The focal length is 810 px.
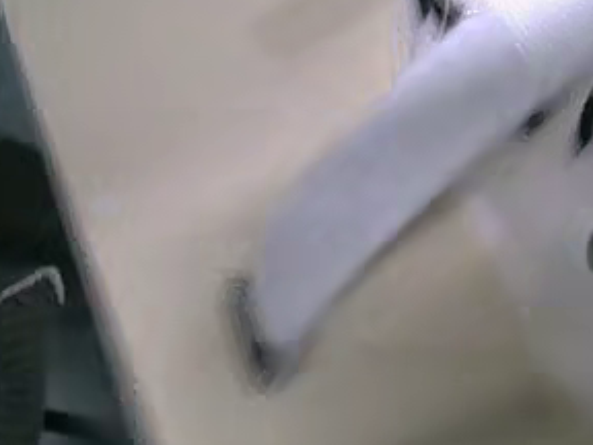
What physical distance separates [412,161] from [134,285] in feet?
0.249

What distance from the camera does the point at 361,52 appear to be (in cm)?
21.0

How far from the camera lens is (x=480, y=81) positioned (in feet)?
0.451

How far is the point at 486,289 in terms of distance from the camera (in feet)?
0.590

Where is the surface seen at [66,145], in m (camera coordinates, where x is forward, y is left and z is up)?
(0.205, 0.059, 0.020)

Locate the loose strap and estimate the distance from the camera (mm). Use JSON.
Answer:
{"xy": [408, 165], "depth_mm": 148}

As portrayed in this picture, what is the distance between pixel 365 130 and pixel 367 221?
17 millimetres

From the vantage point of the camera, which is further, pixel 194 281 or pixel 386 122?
pixel 194 281

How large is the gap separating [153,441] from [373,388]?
0.050 m

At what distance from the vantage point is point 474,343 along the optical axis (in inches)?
6.87

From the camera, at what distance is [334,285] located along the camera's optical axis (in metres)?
0.154

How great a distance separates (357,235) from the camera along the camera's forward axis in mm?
155

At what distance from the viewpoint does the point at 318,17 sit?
8.46 inches

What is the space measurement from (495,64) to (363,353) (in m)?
0.071

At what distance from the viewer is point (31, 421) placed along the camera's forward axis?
93 millimetres

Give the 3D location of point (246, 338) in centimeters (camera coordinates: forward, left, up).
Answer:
(17.7, 1.1, -2.6)

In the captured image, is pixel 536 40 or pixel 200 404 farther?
pixel 200 404
